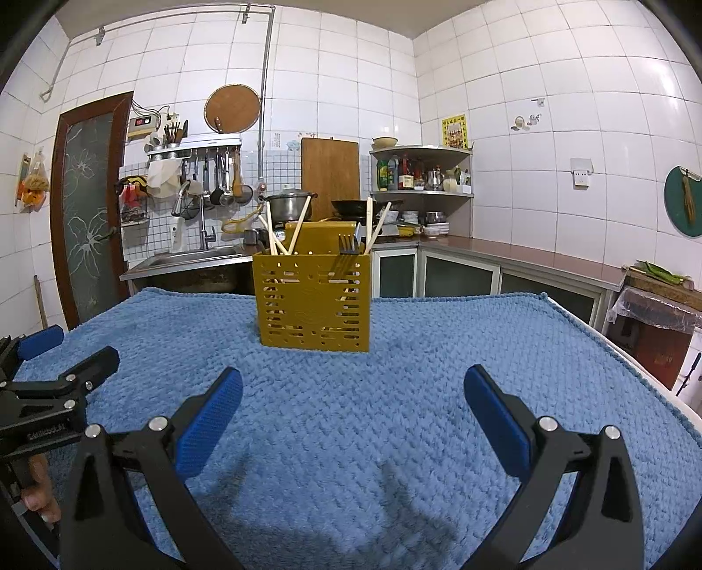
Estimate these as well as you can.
- Between the point at (385,194) and the point at (558,162), what's closest to the camera? Use a full sentence.
- Of the point at (385,194) and the point at (558,162), the one in front from the camera's view is the point at (558,162).
- Could you tell me how far apart the point at (214,251) and the point at (561,211) really are? I need it in cm. Roughly is fine. Use a full sentence.
- The distance of the point at (214,251) from the point at (561,211) is about 192cm.
- What's the range from the camera to the point at (313,443)? I need it in cm. Roughly is fine. Tell me briefly.
- The point at (313,443) lies at roughly 20cm from the camera.
- I want the one farther from the camera, the point at (561,211) or the point at (267,128). Use a full sentence.
- Between the point at (561,211) and the point at (267,128), the greater distance from the camera belongs to the point at (267,128).
- Order the point at (214,251) and the point at (162,408) by distance to the camera: which is closest? Use a full sentence.
- Of the two, the point at (214,251) and the point at (162,408), the one nearest the camera is the point at (162,408).
- Please estimate how far the point at (558,162) lies from the point at (385,194). I need it in cm. Roughly is fine. Use a full sentence.
- A straight line from the point at (558,162) to the point at (385,194) would be 125cm long.
